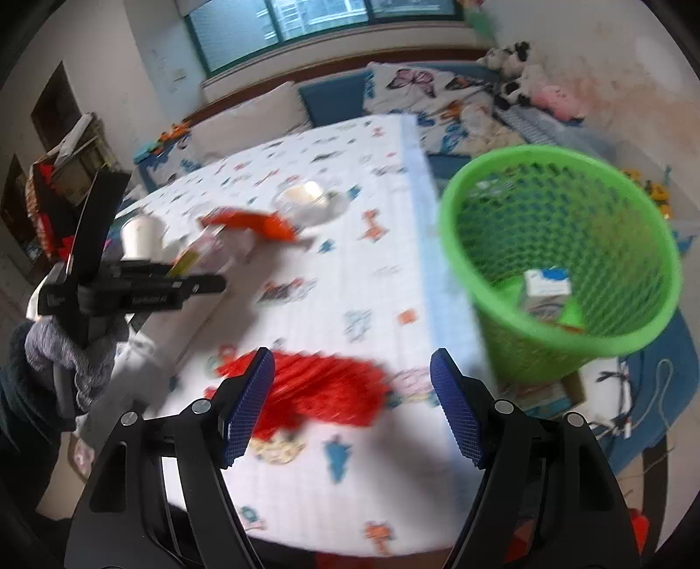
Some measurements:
Nearer to camera: the small carton seen at (547, 289), or the red knitted cloth seen at (323, 394)?
=> the red knitted cloth
Between the red knitted cloth seen at (323, 394) and the spot at (449, 220), how far is it?
=> approx. 17.7 cm
Work out how far the spot at (301, 237) is from the camera's viewpoint.
=> approx. 29.0 cm
Let me know the depth of the spot at (449, 220).
=> approx. 22.6 cm
